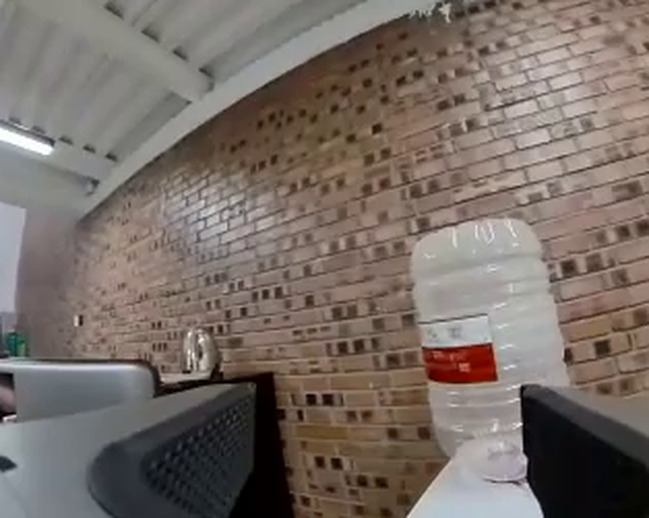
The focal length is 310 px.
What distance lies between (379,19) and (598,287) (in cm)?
143.7

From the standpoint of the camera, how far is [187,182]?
1814 mm

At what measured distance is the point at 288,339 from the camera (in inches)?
48.47

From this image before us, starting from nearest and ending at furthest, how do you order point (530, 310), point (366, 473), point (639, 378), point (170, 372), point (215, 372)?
point (530, 310) < point (639, 378) < point (366, 473) < point (215, 372) < point (170, 372)

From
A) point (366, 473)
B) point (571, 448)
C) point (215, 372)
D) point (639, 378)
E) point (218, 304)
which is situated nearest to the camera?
point (571, 448)

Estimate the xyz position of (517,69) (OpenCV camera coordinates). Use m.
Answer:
(0.654, -0.671, 0.831)

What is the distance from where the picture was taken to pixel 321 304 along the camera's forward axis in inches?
45.80

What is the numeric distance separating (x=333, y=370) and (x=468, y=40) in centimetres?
136.1

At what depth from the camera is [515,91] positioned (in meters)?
0.832

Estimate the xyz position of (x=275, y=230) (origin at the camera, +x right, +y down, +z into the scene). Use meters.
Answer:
(-0.208, -0.121, 1.339)

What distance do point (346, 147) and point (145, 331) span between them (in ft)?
5.375

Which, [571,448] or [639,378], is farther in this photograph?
[639,378]

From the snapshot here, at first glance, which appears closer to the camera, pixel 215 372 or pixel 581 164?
pixel 581 164

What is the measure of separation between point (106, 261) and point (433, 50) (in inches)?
106.94

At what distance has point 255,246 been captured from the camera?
4.586 ft

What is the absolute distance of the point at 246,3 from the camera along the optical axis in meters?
1.446

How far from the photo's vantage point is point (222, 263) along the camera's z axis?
4.963ft

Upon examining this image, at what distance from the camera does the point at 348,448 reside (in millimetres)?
1032

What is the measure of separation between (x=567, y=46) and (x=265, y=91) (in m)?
1.425

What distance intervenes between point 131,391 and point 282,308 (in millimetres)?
1051

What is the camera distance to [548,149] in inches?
29.97

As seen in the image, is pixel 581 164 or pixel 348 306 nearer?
pixel 581 164

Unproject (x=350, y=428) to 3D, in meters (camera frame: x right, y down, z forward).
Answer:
(0.073, 0.597, 1.036)
